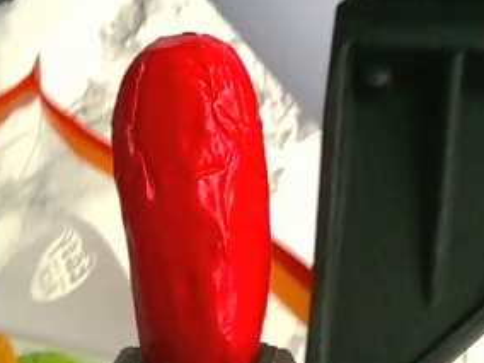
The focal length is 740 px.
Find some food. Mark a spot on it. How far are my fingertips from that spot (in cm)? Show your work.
Where the fingertips would meet: at (208, 362), depth ≈ 14.9 cm
Food: at (190, 150), depth ≈ 11.4 cm
Forward = object depth − fingertip depth = 11.4 − 14.9 = -3.5 cm
Right of the fingertips ≈ -0.1 cm
Down from the fingertips ≈ -3.7 cm
Straight-line distance = √(forward² + right² + down²) = √((-3.5)² + (-0.1)² + (-3.7)²) = 5.1 cm
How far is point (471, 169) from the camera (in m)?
0.141
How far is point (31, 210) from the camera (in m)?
0.417
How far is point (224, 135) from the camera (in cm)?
11.5
